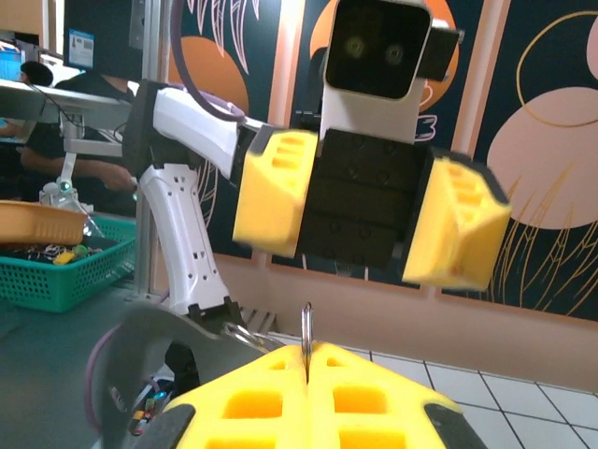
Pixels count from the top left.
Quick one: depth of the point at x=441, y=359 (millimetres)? It's roughly 751 mm from the lens.
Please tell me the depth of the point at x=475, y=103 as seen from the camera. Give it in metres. Approximately 0.66 m.
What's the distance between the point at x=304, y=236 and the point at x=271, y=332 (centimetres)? Straight line: 57 cm.
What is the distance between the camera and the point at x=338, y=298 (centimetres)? 76 cm from the camera.
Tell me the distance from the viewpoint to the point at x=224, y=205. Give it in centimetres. I'd estimate 76 cm.
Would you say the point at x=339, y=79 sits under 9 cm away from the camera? No
